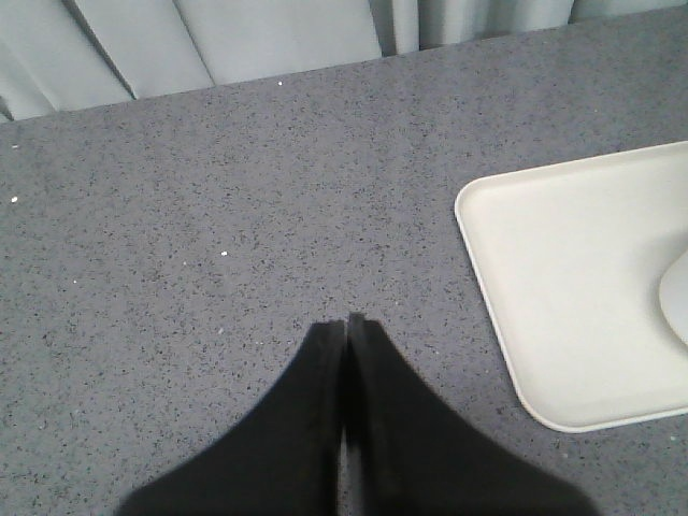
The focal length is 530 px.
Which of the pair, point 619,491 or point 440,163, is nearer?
point 619,491

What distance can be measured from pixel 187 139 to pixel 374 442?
20.72 inches

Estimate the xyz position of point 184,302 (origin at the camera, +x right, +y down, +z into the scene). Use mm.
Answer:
(-135, 58, 444)

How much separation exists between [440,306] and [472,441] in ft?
1.164

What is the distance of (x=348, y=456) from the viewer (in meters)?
0.100

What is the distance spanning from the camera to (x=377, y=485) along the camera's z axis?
64 mm

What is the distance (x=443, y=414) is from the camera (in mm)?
78

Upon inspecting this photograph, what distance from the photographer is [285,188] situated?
19.81 inches

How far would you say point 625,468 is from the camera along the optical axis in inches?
13.44

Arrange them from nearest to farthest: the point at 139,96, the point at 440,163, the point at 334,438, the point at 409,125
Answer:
1. the point at 334,438
2. the point at 440,163
3. the point at 409,125
4. the point at 139,96

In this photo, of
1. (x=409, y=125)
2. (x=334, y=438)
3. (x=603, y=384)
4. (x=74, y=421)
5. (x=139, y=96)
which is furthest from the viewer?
(x=139, y=96)

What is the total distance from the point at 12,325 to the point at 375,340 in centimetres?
45.1

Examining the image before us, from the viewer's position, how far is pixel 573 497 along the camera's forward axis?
0.187 ft

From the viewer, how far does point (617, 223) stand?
1.446ft

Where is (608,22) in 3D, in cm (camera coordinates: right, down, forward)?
(29.3, -23.5, 59.0)

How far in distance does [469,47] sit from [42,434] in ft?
1.786

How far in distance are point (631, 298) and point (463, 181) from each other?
167mm

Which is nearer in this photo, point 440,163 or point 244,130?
point 440,163

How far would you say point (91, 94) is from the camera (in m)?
0.581

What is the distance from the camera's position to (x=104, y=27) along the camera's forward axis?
1.674 ft

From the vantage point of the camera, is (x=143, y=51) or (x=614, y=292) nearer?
(x=614, y=292)

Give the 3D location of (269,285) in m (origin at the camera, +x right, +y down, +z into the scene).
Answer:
(-0.064, 0.043, 0.445)

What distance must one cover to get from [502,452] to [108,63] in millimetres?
593
